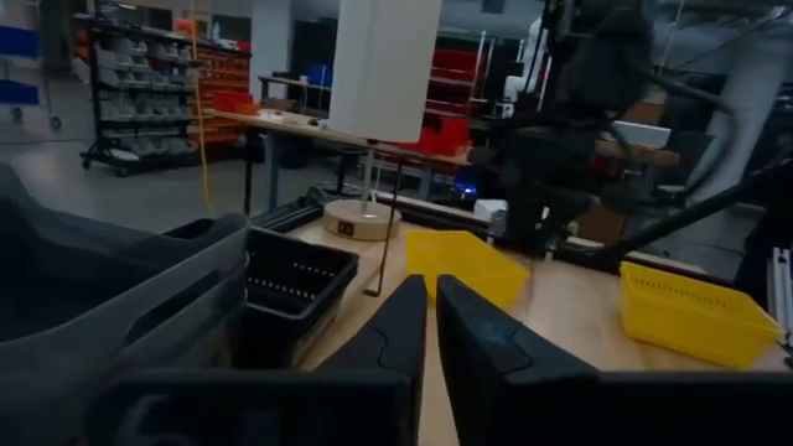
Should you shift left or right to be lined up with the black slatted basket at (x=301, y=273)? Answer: Left
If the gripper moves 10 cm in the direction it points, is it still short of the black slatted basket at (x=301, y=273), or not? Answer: Yes
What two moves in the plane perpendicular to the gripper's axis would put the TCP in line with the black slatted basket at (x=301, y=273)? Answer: Left 9.6 cm and down 10.2 cm
